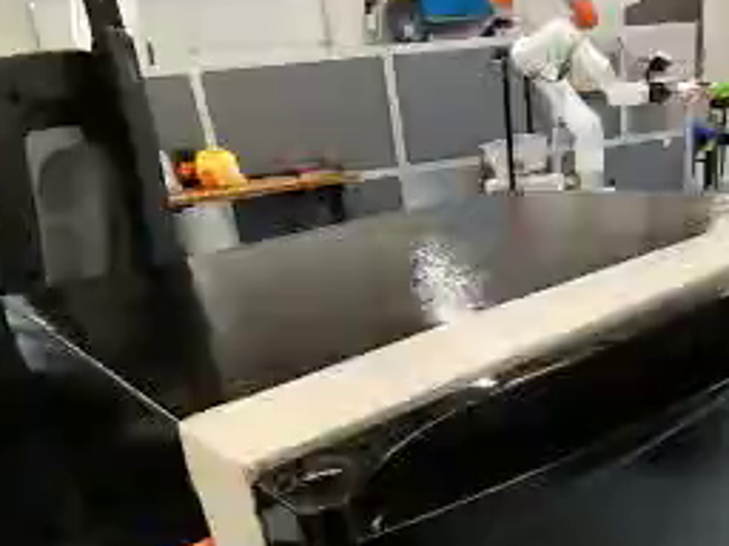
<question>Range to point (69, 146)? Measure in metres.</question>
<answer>0.707</answer>
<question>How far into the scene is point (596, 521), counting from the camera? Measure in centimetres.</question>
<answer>19.9</answer>
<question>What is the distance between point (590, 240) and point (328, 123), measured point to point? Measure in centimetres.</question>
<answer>288.6</answer>
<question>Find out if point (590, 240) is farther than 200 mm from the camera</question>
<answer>Yes</answer>
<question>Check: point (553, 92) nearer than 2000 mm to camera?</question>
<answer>No</answer>
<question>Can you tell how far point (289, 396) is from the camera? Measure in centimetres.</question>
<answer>22.1</answer>
